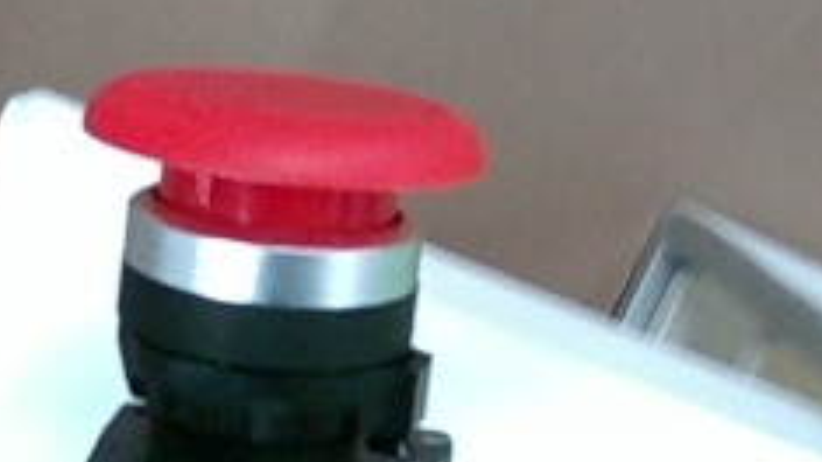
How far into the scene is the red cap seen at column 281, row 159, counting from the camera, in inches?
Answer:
Approx. 4.8 inches
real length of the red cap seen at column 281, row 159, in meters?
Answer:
Approx. 0.035 meters
